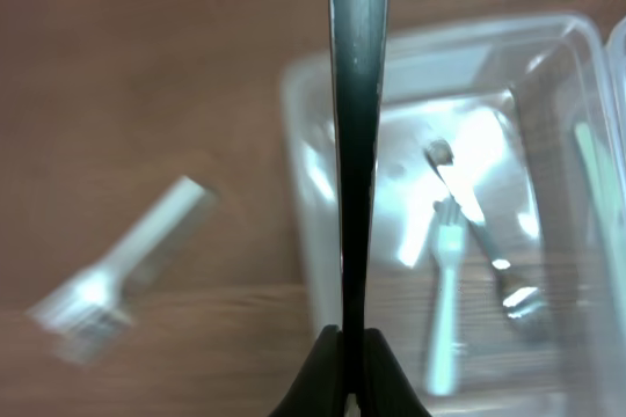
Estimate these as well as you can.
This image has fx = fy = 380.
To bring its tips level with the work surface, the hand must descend 22.3 centimeters.
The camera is 31.9 centimeters above the work surface.
